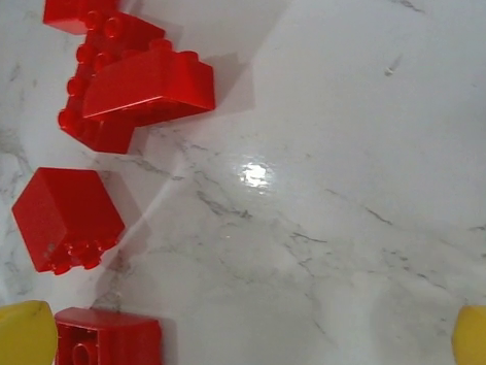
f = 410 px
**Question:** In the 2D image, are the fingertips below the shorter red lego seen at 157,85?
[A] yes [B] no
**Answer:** A

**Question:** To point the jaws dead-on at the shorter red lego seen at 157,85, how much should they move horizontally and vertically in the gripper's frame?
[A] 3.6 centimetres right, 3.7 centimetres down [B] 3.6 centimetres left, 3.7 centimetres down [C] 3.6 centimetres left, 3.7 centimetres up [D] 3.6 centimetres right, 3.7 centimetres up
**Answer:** C

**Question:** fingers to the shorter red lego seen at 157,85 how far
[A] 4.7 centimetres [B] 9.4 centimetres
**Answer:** B

